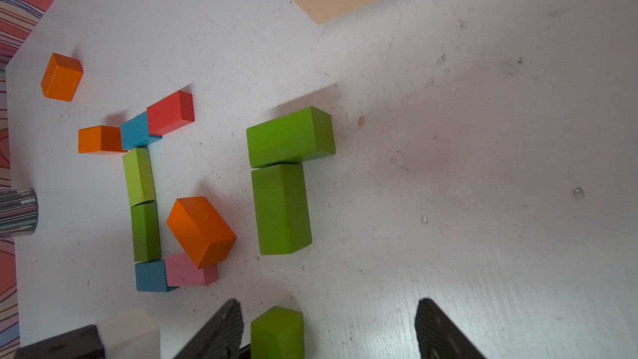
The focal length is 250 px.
Prompt: Relative to my fingertips, how far to the side is the small green block at <136, 160> (mm)?
Response: Left by 232 mm

Prompt: How far to go forward till I'm level with the orange block at <201, 230> (mm)?
Response: 116 mm

Prompt: Checking: how far is the small green block at <136, 160> from my camera right now (mm)?
Response: 299 mm

Prompt: How far to the left or right of where the gripper is pointing is the orange block at <201, 230> (mm)?
Response: Left by 117 mm

